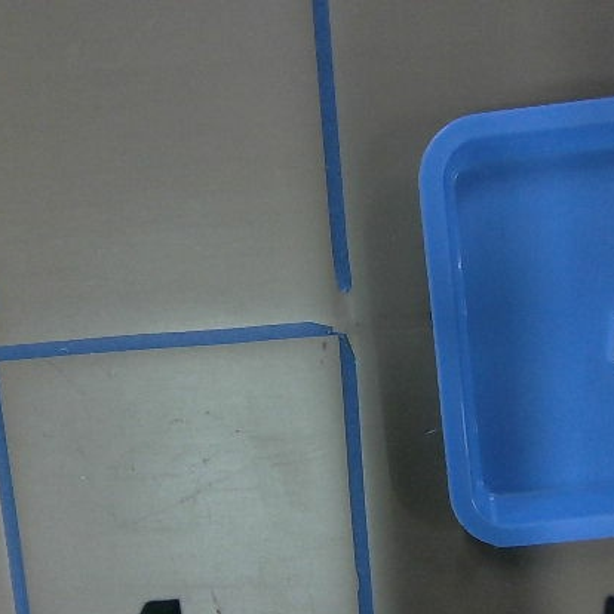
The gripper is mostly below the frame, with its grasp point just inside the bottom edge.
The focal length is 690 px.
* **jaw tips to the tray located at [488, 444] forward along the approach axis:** 0.295 m.
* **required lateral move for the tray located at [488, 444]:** Right.
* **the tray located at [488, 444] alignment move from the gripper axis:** Right 0.084 m / down 0.031 m.
